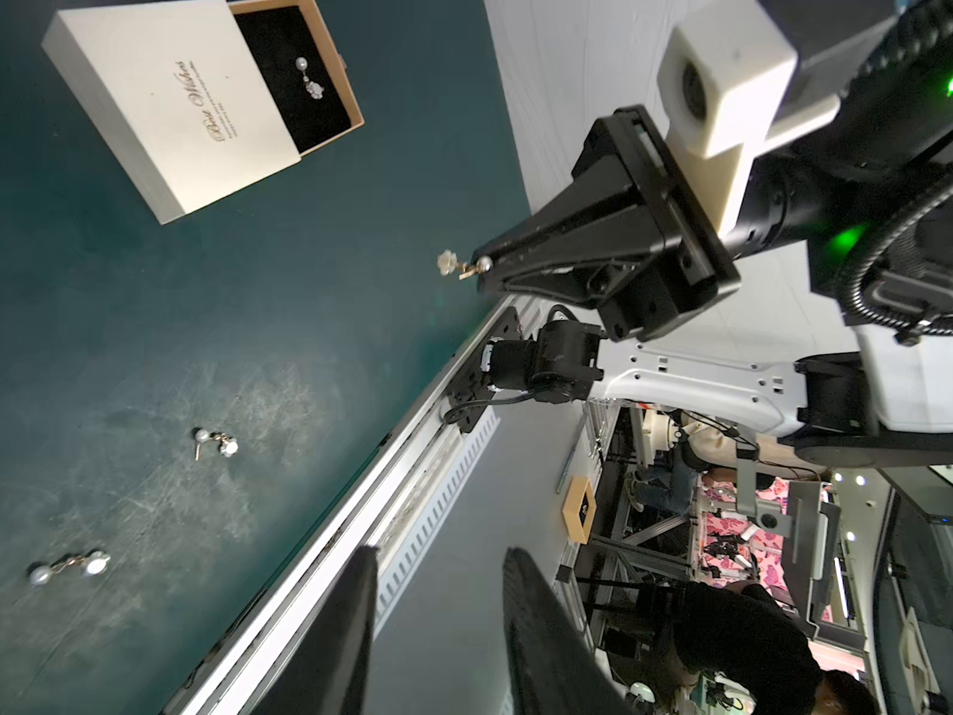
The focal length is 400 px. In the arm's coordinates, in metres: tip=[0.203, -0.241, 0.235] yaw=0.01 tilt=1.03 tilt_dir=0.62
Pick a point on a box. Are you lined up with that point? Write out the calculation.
Box: pixel (157, 65)
Where the gripper would land if lowered vertically: (121, 452)
Error right in the picture ≈ 0.000 m
Error up in the picture ≈ 0.194 m
Picture right, in the arm's axes = (cos(yaw), sin(yaw)) = (cos(0.01), sin(0.01)) = (1.000, 0.010)
Picture up, in the arm's axes = (-sin(yaw), cos(yaw)) = (-0.010, 1.000)
Move = error right × picture right + error up × picture up = 0.000 × (1.000, 0.010) + 0.194 × (-0.010, 1.000) = (-0.002, 0.194) m
Target = tip + move = (0.203, -0.241) + (-0.002, 0.194) = (0.201, -0.047) m
Distance to move = √((-0.002)² + 0.194²) = 0.194 m
Lined up (within 0.02 m)? 0.194 ≥ 0.02, so no
